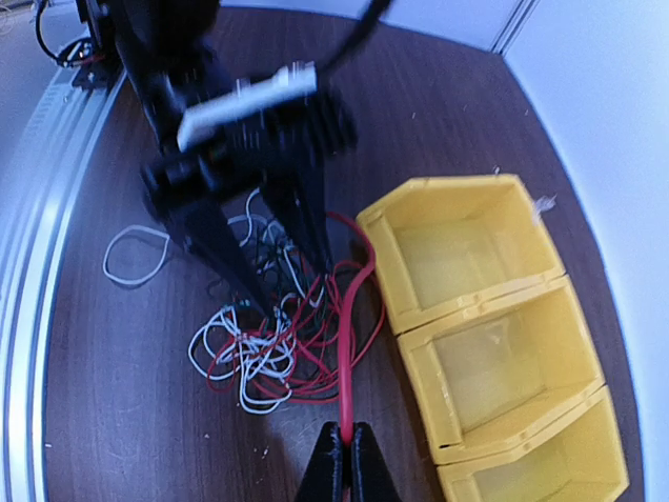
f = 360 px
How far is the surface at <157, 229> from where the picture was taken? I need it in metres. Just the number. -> 0.32
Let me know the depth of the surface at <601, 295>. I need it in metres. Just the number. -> 0.41
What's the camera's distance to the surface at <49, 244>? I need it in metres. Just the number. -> 0.28
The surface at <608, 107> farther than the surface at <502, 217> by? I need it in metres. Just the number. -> 0.07
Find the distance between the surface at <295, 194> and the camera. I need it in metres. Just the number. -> 0.20
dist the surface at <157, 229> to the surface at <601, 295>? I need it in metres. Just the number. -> 0.57
